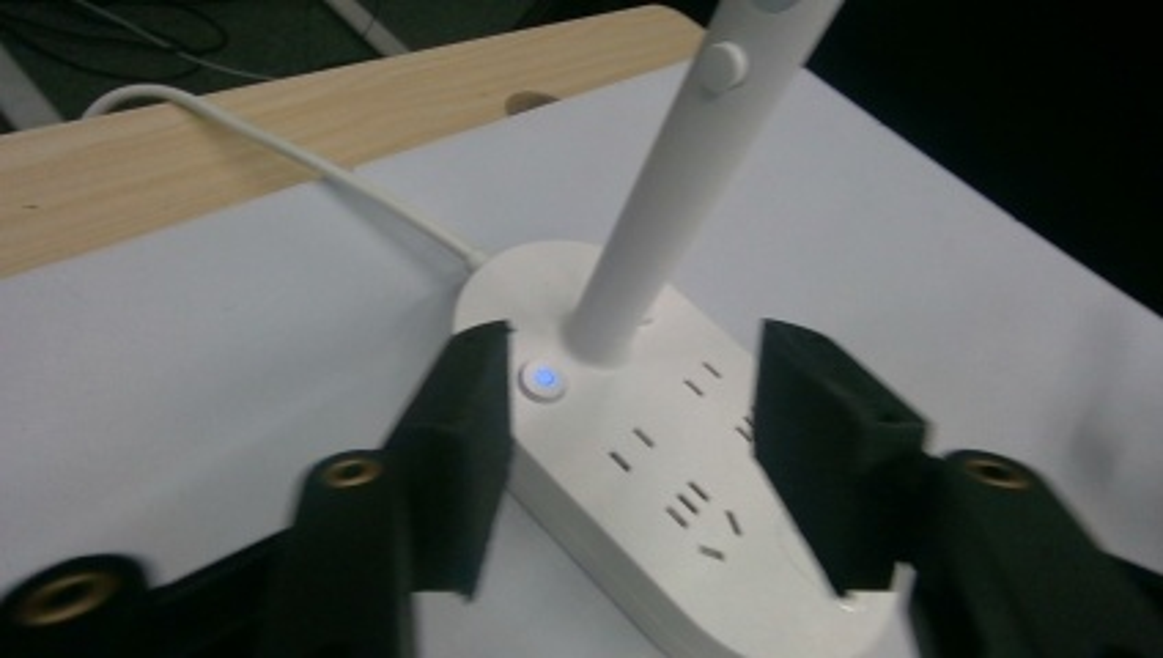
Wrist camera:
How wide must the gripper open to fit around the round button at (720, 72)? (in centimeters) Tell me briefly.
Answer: The real-world width of the round button at (720, 72) is close to 1.0 cm.
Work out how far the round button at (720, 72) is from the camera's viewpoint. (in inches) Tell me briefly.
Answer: From the lens, the round button at (720, 72) is about 4.9 in away.
